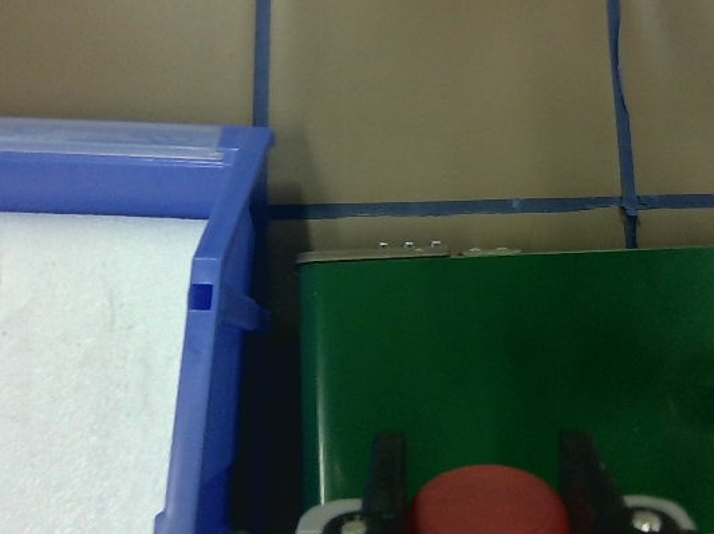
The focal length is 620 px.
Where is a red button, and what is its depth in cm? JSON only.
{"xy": [480, 515], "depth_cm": 13.8}
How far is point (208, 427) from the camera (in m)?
0.242
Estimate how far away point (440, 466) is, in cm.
30.7
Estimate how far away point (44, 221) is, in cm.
35.0
